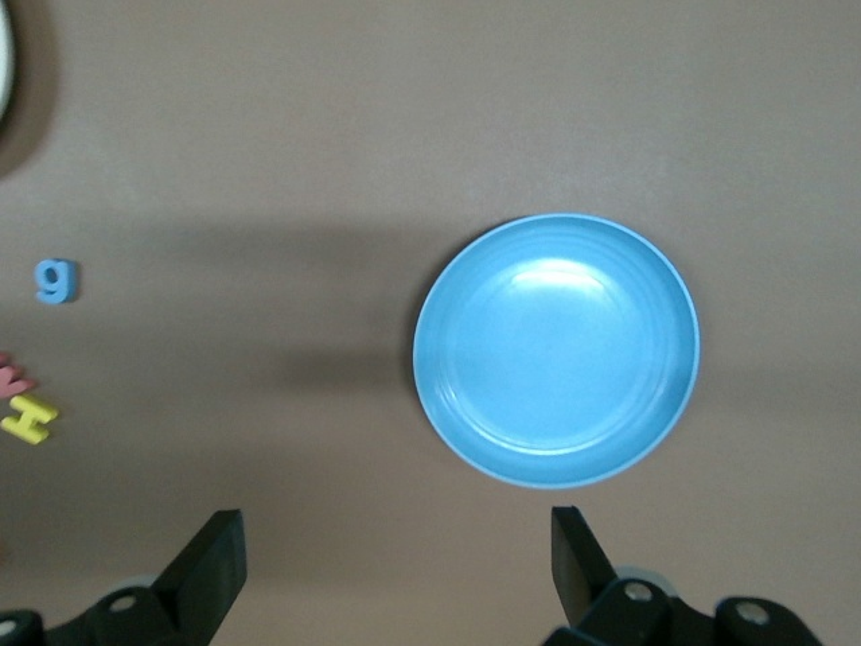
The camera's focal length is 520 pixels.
- the blue plate at (557, 346) physical width: 20 cm
- the blue plate at (557, 346) depth (from camera): 38 cm
